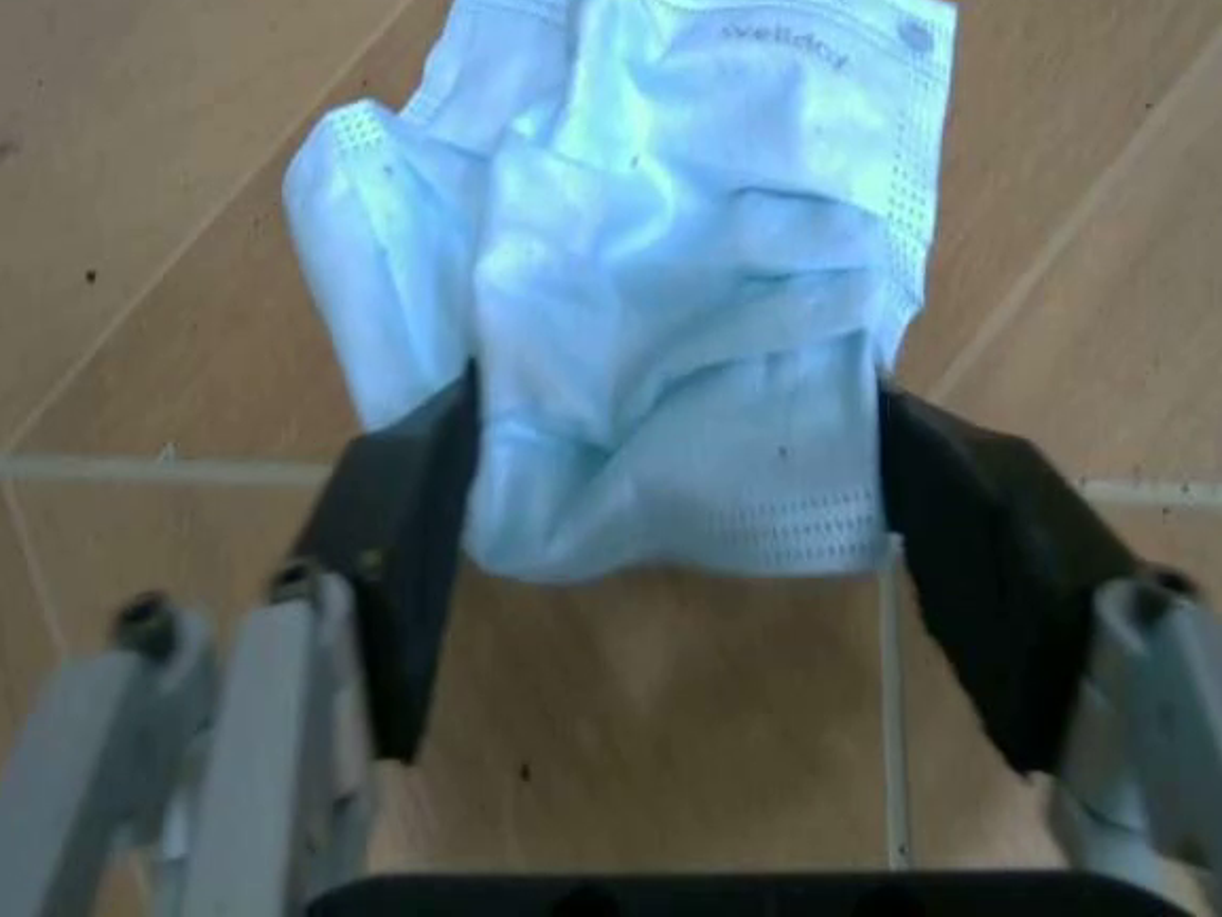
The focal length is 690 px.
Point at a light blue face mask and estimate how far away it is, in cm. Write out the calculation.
Position in the image: (672, 250)
Opposite edges: (291, 222), (922, 294)
Apparent span = sqrt((922 - 291)**2 + (294 - 222)**2) = 635 px
Real span ~ 13.4 cm
Depth = focal length * real span / apparent span = 690 * 13.4 / 635 = 14.6 cm
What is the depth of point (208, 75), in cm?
20.5
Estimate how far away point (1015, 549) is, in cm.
8.8
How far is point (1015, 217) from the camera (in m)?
0.148
